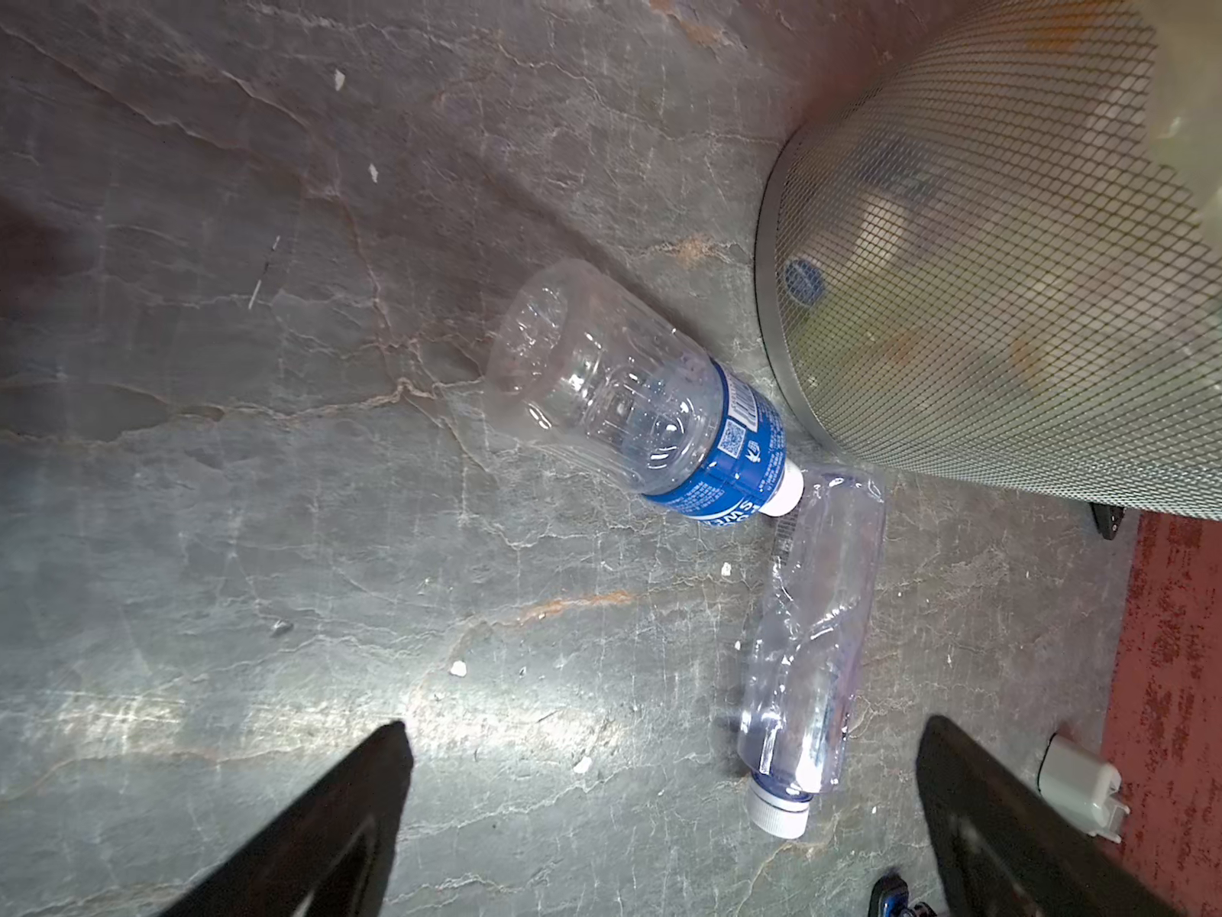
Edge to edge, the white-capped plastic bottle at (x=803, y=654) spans 5.6 cm.
